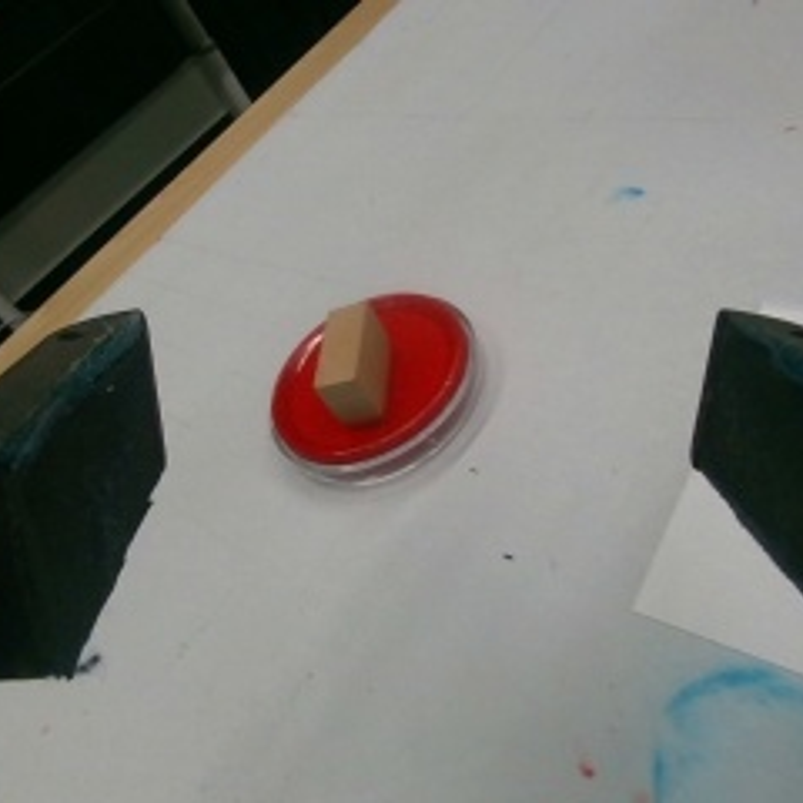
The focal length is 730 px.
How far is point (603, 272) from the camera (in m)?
0.26
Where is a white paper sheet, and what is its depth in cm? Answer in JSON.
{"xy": [744, 567], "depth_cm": 17.6}
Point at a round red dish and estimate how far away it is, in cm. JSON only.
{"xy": [419, 383], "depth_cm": 24.3}
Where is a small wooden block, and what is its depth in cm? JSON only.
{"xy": [352, 359], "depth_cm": 22.8}
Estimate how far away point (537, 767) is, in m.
0.17
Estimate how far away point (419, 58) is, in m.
0.44
